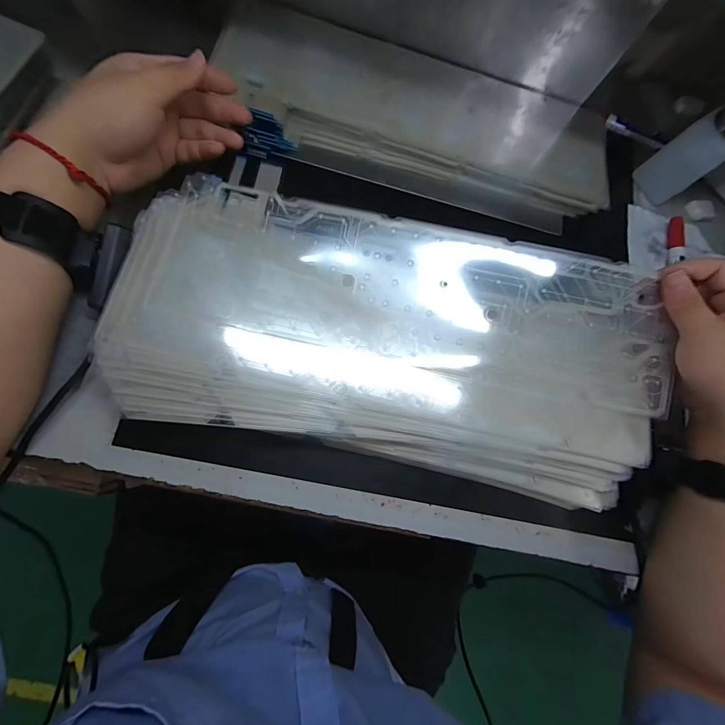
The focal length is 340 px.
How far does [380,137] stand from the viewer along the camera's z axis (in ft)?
1.20

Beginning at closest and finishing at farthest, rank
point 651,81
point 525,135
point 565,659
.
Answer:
1. point 525,135
2. point 565,659
3. point 651,81

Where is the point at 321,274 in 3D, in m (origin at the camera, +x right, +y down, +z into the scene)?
(-0.034, -0.072, 0.279)

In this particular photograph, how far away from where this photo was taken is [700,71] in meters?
0.48

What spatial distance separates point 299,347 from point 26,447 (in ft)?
0.73

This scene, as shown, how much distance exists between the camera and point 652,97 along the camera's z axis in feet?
1.60

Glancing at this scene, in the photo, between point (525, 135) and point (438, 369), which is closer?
point (438, 369)

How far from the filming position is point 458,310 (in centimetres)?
28.6

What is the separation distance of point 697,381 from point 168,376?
0.41 meters

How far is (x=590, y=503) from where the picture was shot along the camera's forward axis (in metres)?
0.31

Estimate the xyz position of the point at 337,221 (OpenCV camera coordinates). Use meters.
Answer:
(-0.021, -0.118, 0.287)

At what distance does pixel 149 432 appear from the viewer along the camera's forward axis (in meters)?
0.29

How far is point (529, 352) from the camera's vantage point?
290 mm

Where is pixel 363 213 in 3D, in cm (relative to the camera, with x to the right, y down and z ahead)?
(0.1, -12.5, 28.8)

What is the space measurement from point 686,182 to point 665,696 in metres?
0.51

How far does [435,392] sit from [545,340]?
0.11 metres

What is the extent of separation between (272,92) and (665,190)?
469 millimetres

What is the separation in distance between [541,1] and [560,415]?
1.302 ft

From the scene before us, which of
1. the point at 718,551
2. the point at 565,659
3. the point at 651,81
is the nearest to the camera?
the point at 718,551

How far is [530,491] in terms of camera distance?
0.31 meters

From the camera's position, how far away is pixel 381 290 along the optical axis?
0.28m

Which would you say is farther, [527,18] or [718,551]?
[527,18]
